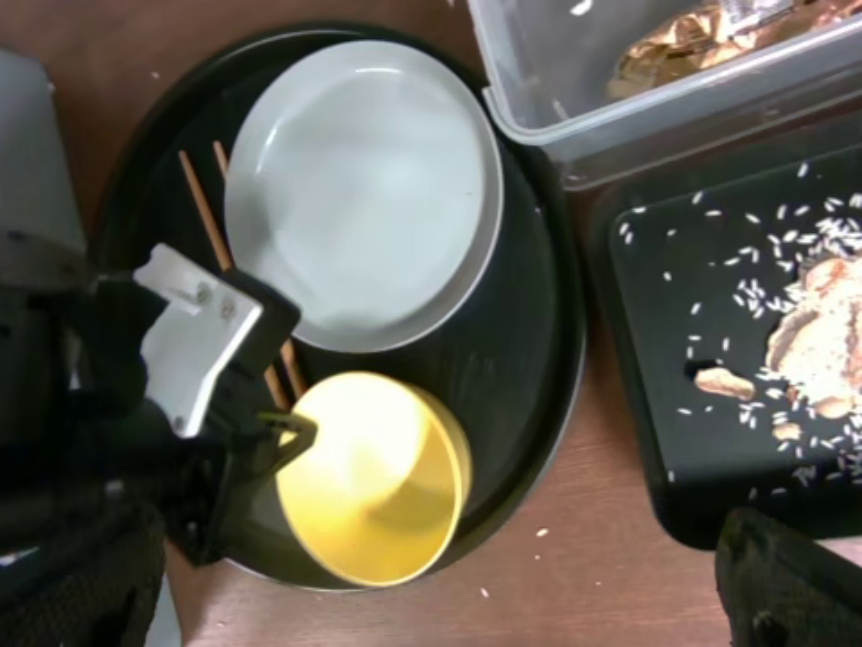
TCP correction for the chopstick at 184,159: left by 18.3 cm, then up by 0.5 cm
the chopstick at 184,159 forward distance from tips along the gripper's pointing direction: 35.2 cm
the black rectangular tray at 715,459 lateral displacement from the fingertips: right by 15.0 cm
side shift to align with the round black tray at 496,362: right by 3.4 cm
approach-axis distance from the gripper tips to the round black tray at 496,362: 23.7 cm
